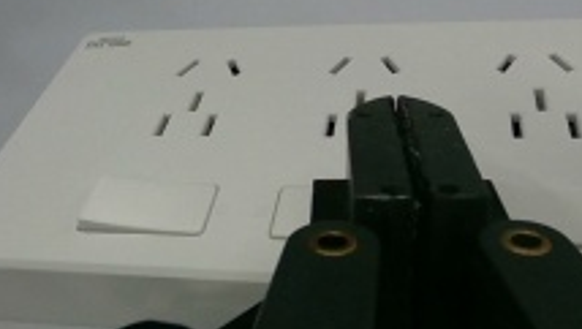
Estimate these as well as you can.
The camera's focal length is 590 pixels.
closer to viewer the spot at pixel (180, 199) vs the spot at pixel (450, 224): The spot at pixel (450, 224)
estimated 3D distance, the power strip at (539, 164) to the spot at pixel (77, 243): 100 millimeters
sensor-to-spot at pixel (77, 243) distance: 133 millimeters
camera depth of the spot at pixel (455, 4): 210 millimeters
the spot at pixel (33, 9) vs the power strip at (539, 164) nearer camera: The power strip at (539, 164)
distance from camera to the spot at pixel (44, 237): 135 millimeters
